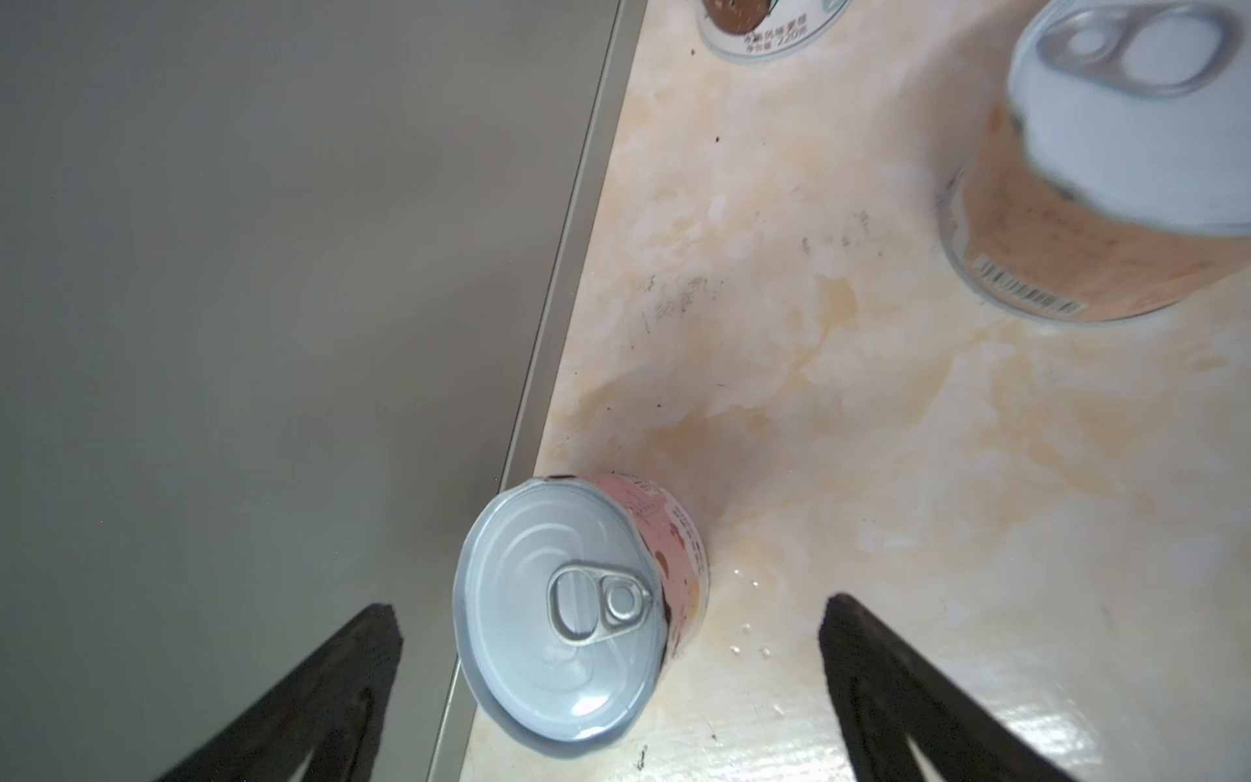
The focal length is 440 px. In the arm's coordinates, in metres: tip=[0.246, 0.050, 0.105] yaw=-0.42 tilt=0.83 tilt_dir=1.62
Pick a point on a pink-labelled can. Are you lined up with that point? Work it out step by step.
Pink-labelled can: at (580, 593)
Going straight down, the gripper lands at: (658, 588)
Gap right in the picture ≈ -0.025 m
Gap up in the picture ≈ -0.003 m
Picture right, in the arm's axes = (cos(yaw), sin(yaw)) = (cos(-0.42), sin(-0.42)) = (0.913, -0.408)
Picture up, in the arm's axes = (-sin(yaw), cos(yaw)) = (0.408, 0.913)
Move = gap right × picture right + gap up × picture up = -0.025 × (0.913, -0.408) + (-0.003) × (0.408, 0.913) = (-0.024, 0.007) m
New position = tip + move = (0.246, 0.050) + (-0.024, 0.007) = (0.222, 0.057) m
Length of the move = √((-0.024)² + 0.007²) = 0.025 m
Lined up (within 0.02 m)? 0.025 ≥ 0.02, so no
